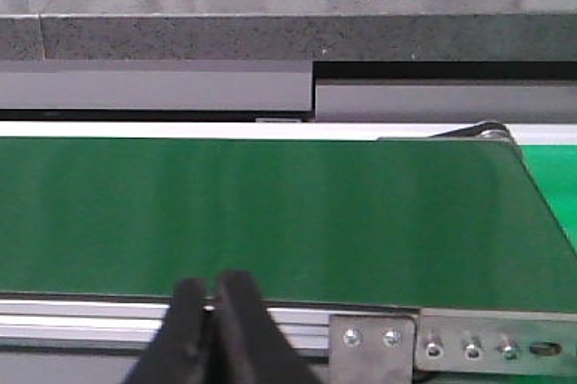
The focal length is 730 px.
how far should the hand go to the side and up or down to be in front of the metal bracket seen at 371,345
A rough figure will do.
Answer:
right: 63 millimetres, down: 110 millimetres
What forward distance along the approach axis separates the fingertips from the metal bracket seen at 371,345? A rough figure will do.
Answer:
143 millimetres
